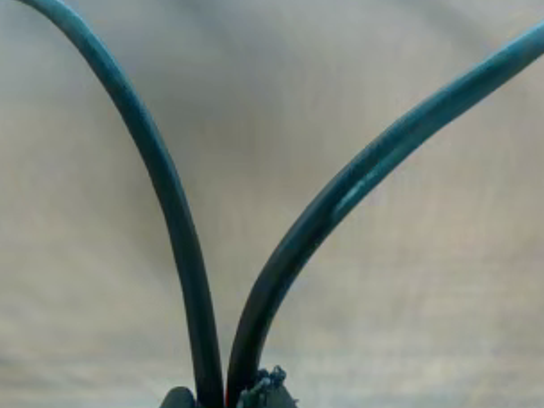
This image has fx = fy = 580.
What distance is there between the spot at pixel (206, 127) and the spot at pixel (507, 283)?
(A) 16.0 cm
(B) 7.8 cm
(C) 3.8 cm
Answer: (A)
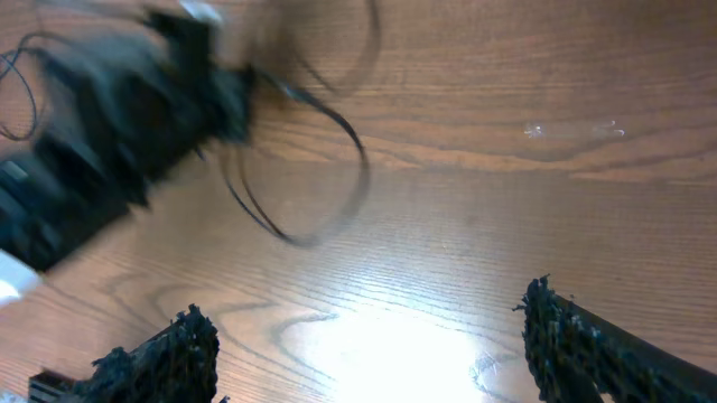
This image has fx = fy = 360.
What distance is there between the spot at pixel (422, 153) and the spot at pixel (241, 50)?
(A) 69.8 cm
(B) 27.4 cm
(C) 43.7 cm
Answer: (B)
